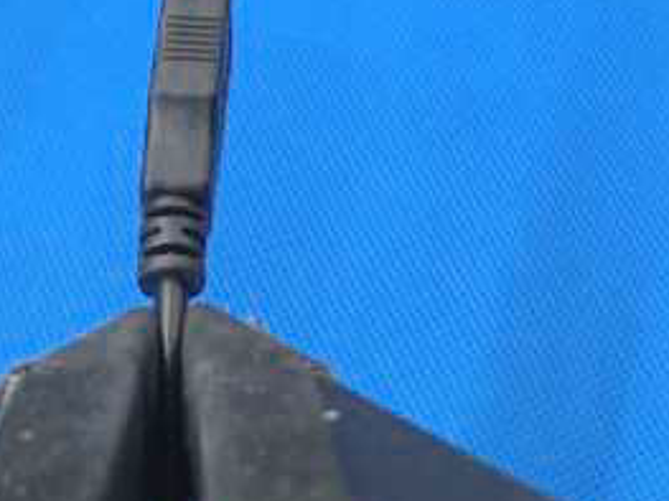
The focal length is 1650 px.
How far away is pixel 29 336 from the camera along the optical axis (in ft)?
0.749

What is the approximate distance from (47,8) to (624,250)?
94 mm

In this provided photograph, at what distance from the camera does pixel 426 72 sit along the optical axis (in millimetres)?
252

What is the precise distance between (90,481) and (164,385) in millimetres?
38

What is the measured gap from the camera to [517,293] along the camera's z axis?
23.6 centimetres

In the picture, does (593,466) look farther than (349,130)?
No

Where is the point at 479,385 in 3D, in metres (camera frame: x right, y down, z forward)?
(0.020, 0.019, 0.230)

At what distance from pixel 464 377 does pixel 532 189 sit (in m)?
0.032

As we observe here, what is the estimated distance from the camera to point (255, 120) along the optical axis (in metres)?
0.246

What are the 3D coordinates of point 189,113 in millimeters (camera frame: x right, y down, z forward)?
(-13, -12, 148)

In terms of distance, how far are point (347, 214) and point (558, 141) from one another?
0.034m

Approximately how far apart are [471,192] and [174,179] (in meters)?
0.103

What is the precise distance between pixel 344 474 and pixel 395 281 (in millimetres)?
130

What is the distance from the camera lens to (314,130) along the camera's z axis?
0.246 metres

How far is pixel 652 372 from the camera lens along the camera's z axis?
232mm

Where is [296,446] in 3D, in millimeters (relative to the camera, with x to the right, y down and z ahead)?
(-3, 13, 113)

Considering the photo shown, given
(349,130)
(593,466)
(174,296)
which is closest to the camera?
(174,296)

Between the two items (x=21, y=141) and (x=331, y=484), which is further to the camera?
(x=21, y=141)

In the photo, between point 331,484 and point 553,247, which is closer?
point 331,484

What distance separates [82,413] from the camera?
0.120m

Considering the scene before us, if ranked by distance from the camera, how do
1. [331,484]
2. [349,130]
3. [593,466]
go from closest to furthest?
[331,484] → [593,466] → [349,130]

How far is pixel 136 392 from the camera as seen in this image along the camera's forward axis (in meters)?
0.130

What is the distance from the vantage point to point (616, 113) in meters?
0.251
